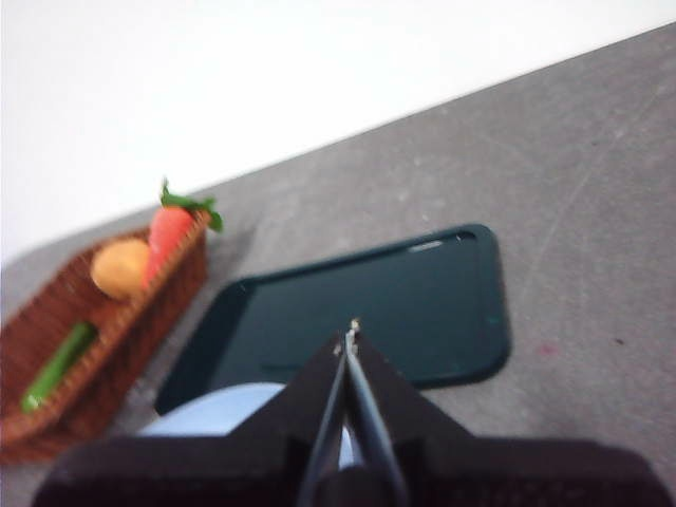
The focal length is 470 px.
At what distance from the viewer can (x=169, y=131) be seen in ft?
2.60

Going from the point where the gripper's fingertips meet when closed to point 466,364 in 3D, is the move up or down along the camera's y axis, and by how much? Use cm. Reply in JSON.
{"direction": "down", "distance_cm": 4.0}

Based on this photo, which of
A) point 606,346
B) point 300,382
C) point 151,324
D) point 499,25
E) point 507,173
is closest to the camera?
point 300,382

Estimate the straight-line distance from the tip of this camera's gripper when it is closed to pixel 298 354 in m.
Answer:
0.23

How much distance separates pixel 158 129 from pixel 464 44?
498 mm

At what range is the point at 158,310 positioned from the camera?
43.1cm

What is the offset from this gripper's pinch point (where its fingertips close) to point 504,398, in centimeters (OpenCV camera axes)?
(8.6, 5.4, 12.6)

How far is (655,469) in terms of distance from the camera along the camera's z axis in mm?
203

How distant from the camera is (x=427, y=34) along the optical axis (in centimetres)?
66.5

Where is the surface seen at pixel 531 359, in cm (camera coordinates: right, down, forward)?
(10.6, 6.2, 27.4)

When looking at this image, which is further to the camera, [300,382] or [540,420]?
[540,420]

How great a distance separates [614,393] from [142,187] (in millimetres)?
817

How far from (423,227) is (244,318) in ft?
0.60

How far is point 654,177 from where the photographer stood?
36.8 cm

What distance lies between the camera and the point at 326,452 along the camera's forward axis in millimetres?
95

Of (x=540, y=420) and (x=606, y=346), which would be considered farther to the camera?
(x=606, y=346)

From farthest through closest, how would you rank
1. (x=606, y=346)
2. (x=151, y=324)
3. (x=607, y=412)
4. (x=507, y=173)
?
(x=507, y=173) > (x=151, y=324) > (x=606, y=346) > (x=607, y=412)

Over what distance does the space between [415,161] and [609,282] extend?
1.027 ft

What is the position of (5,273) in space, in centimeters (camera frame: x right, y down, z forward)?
(-63.4, 3.9, 88.9)

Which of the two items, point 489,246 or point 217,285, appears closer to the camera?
point 489,246

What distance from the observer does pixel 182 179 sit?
83.8cm

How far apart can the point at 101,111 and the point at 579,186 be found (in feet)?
2.40

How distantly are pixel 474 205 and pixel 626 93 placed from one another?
0.23m

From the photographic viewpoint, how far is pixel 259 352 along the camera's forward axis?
37.7 centimetres

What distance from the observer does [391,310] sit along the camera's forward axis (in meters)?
0.35

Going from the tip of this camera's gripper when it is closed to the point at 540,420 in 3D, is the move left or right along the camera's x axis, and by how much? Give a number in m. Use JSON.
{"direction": "right", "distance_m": 0.098}

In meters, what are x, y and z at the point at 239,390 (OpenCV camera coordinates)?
(-0.069, 0.089, 0.306)
